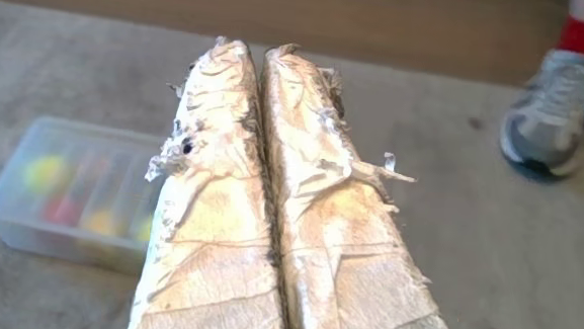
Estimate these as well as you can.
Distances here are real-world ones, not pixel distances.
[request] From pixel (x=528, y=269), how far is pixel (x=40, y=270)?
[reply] Best guess: 0.638 metres.
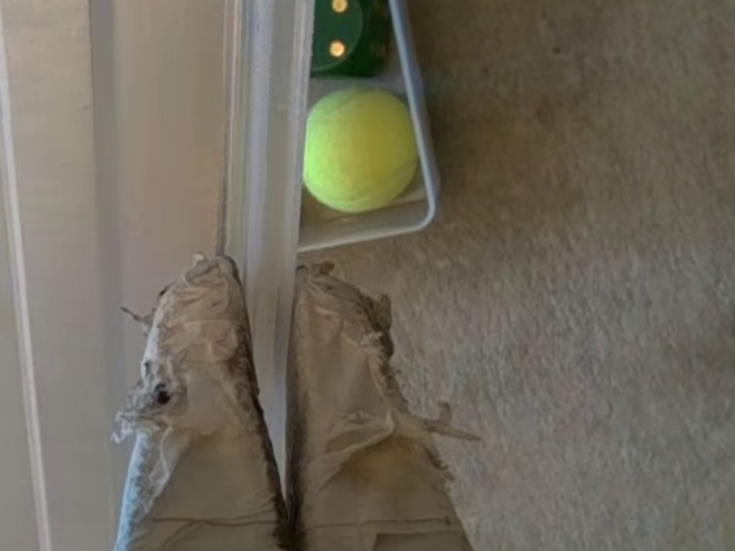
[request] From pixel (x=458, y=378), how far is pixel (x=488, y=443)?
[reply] Best guess: 0.042 metres.
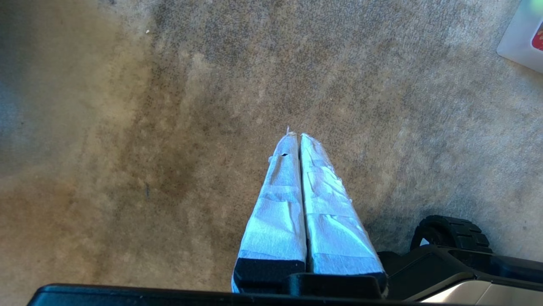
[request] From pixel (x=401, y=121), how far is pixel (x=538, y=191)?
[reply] Best guess: 0.320 metres.
